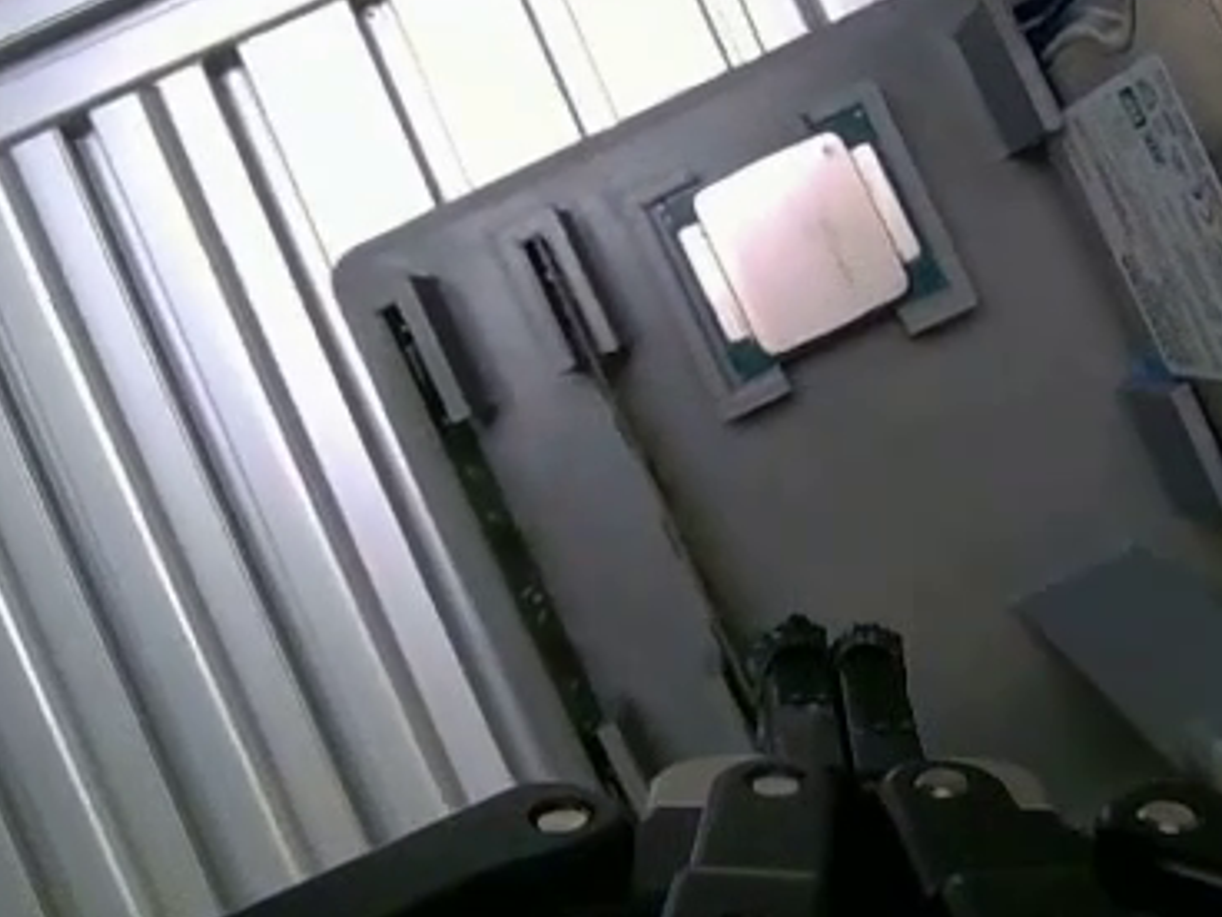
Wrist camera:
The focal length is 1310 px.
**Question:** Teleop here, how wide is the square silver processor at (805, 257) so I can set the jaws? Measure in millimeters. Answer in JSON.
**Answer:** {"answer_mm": 48}

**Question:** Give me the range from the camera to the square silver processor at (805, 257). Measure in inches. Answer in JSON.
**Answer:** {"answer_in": 11.7}

